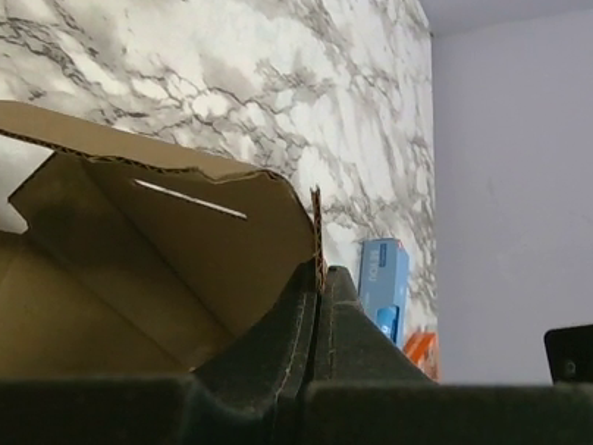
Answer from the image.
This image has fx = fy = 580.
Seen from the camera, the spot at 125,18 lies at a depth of 257 millimeters.
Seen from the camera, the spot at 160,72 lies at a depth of 277 millimeters.
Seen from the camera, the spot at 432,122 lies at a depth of 808 millimeters.
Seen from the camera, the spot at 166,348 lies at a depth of 220 millimeters.
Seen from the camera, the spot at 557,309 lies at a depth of 716 millimeters.
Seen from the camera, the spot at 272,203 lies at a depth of 138 millimeters.
